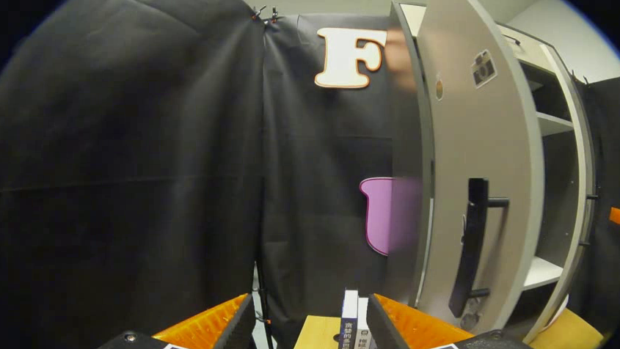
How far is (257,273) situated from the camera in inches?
27.20

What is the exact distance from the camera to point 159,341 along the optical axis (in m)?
0.058

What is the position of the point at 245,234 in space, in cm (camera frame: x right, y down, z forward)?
(-17.1, 17.6, 58.1)

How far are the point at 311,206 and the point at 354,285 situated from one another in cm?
35.3

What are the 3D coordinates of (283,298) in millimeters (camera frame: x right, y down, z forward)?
(-93, 480, 695)

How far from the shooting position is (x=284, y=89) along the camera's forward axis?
2.417 ft

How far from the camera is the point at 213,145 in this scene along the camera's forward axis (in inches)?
18.72

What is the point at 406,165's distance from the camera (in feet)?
1.589

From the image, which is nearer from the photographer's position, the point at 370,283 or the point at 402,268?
the point at 402,268

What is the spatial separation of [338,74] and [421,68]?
38.2 cm

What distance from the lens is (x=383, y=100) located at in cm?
68.9

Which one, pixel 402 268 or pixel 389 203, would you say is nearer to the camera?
pixel 402 268

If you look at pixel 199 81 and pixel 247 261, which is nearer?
pixel 199 81

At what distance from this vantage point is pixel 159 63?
0.321m

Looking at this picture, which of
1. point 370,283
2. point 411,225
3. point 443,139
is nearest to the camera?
point 443,139

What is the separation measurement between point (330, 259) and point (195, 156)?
1.848ft

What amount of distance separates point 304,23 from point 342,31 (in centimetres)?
15.7

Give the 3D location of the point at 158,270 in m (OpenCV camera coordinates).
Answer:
(-0.263, 0.179, 0.311)

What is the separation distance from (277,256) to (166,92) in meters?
0.608

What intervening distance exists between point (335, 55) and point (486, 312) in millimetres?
840

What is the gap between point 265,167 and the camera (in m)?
0.702

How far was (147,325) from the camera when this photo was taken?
251 mm

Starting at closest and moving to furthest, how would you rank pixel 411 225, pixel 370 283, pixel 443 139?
1. pixel 443 139
2. pixel 411 225
3. pixel 370 283
